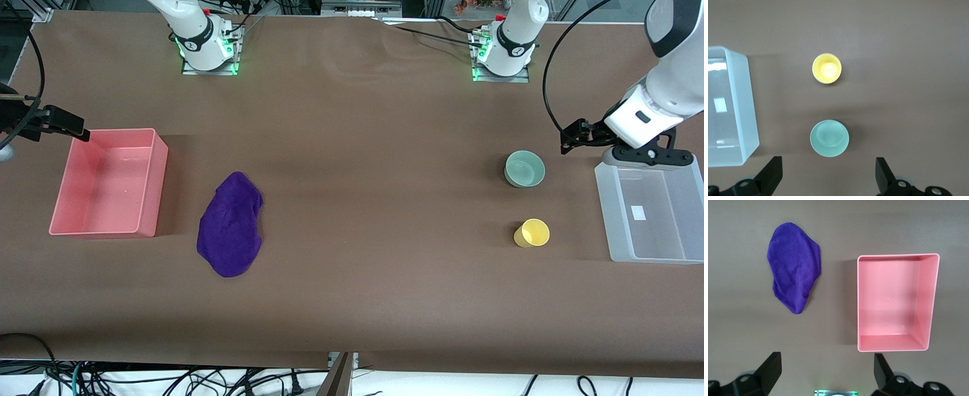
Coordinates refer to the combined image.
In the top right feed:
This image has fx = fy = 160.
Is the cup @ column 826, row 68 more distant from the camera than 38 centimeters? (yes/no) Yes.
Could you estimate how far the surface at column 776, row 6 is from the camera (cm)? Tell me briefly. Close to 46.6 centimeters.
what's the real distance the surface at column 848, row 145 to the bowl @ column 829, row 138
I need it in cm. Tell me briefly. Estimated: 6.9 centimeters.
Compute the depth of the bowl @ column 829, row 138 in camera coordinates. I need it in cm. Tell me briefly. I'd estimate 53.3 centimeters.
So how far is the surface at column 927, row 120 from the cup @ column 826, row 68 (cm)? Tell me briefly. Around 36.7 centimeters.
